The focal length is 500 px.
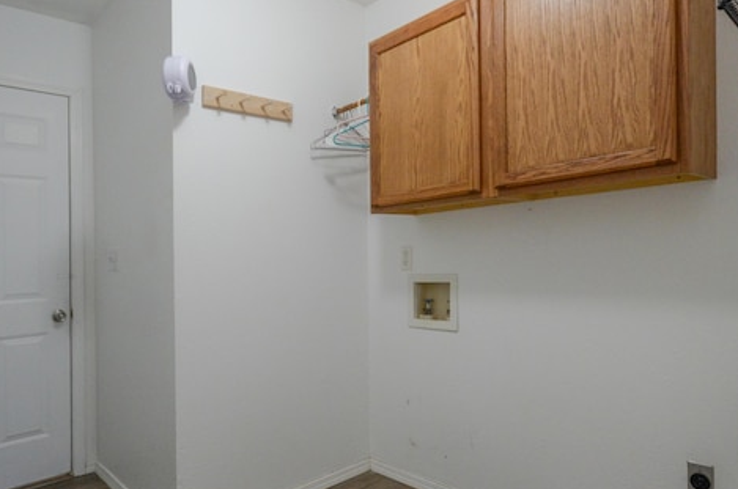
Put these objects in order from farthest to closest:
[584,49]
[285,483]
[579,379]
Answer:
[285,483] > [579,379] > [584,49]

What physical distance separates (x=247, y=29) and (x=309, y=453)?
81.1 inches

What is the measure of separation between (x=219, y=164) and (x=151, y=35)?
67 cm

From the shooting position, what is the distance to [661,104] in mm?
1408

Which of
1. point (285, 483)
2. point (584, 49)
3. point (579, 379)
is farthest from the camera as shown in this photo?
point (285, 483)

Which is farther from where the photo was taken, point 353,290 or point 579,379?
point 353,290

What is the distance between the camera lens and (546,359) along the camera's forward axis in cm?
203

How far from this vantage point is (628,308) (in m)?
1.80

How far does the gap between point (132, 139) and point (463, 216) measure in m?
1.63

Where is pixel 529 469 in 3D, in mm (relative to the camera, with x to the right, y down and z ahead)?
(657, 920, 2085)

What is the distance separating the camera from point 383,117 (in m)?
2.20

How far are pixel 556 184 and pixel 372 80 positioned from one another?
3.27ft

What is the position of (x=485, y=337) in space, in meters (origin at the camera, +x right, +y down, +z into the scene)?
(0.52, 0.41, 2.24)

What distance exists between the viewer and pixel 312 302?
8.22 feet

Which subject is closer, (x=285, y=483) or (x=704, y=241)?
(x=704, y=241)

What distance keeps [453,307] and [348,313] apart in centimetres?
61

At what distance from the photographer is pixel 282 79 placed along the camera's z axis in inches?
94.2

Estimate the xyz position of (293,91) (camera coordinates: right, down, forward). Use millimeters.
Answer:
(-375, -758, 2435)

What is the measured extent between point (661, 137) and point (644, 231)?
460mm

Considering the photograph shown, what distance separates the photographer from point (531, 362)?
81.9 inches

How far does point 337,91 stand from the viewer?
8.67 ft

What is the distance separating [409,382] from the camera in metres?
2.56

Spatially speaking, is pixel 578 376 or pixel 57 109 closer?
pixel 578 376
